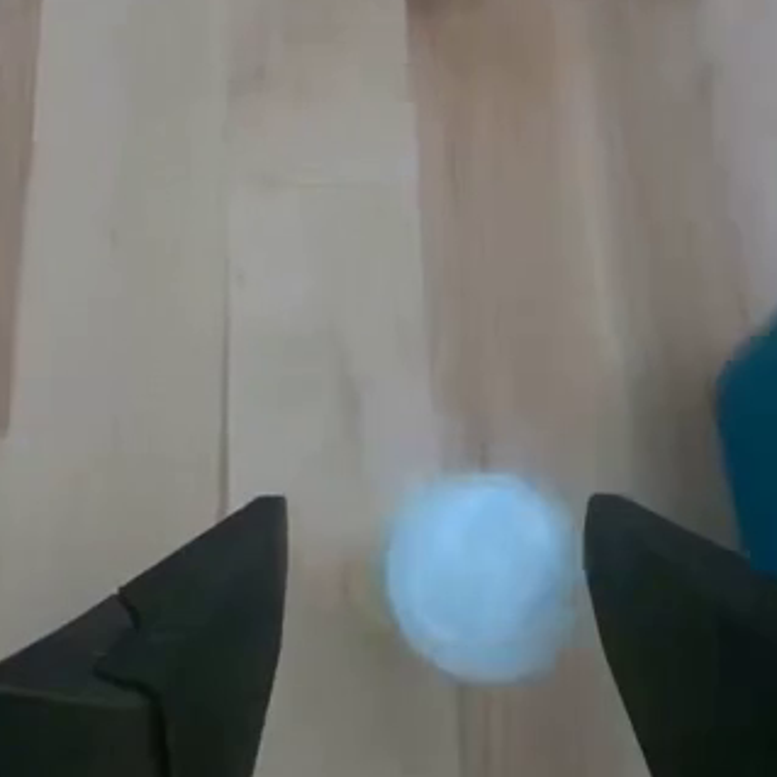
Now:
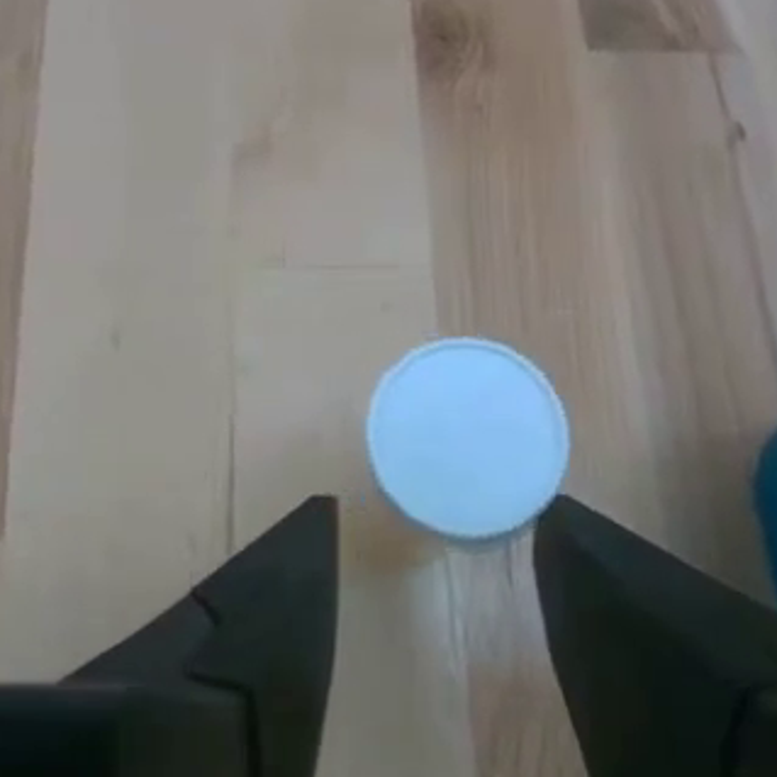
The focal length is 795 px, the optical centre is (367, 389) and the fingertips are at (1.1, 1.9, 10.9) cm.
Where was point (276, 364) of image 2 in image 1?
[269, 273]
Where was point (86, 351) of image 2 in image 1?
[88, 259]
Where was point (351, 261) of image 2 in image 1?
[340, 180]
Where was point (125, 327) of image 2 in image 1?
[125, 237]
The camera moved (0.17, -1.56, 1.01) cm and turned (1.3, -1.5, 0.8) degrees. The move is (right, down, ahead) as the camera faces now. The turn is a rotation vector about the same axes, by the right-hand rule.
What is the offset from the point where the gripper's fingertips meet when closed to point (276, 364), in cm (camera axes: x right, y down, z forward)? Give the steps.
Match in image 1: (269, 273)
Lens distortion: small
With the camera's turn undone = (269, 273) rotated by (-1.3, 1.5, -0.8) degrees = (289, 293)
Shift in y = 293 - 364 = -71 px
Pixels from centre = 293 - 389 = -96 px
Depth = (focal length · move down - pixels from centre · move ahead) / shift = (795 · (-1.56) - (-96) · 1.01) / (-71) = (-1240.2 - (-96.96)) / (-71) = -1143.24 / (-71) = 16.1 cm
Right of the camera = (x - centre x) · depth / focal length = (276 - 367) · 16.1 / 795 = -1.8 cm
Down from the camera = (y - centre y) · depth / focal length = (364 - 389) · 16.1 / 795 = -0.5 cm
Offset = (right, down, depth) - fingertips = (-1.8, -0.5, 16.1) - (1.1, 1.9, 10.9) = (-2.9, -2.4, 5.2) cm
Would closing now pinch that exact spot? no
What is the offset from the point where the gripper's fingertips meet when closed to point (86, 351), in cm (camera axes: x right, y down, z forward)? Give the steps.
Match in image 1: (88, 259)
Lens distortion: small
With the camera's turn undone = (88, 259) rotated by (-1.3, 1.5, -0.8) degrees = (110, 282)
Shift in y = 282 - 351 = -69 px
Pixels from centre = 282 - 389 = -107 px
Depth = (focal length · move down - pixels from centre · move ahead) / shift = (795 · (-1.56) - (-107) · 1.01) / (-69) = (-1240.2 - (-108.07)) / (-69) = -1132.13 / (-69) = 16.4 cm
Right of the camera = (x - centre x) · depth / focal length = (86 - 367) · 16.4 / 795 = -5.8 cm
Down from the camera = (y - centre y) · depth / focal length = (351 - 389) · 16.4 / 795 = -0.8 cm
Offset = (right, down, depth) - fingertips = (-5.8, -0.8, 16.4) - (1.1, 1.9, 10.9) = (-6.9, -2.7, 5.5) cm
Would closing now pinch that exact spot? no
